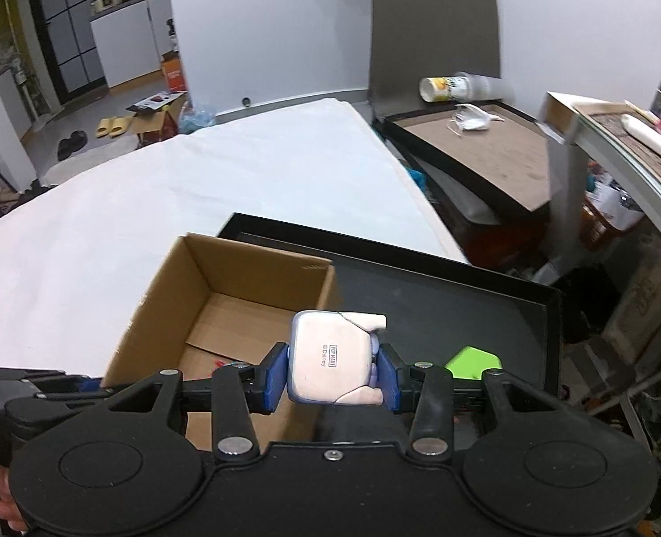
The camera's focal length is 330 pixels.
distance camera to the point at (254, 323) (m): 0.33
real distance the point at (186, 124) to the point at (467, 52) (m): 1.12
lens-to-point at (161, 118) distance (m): 1.24
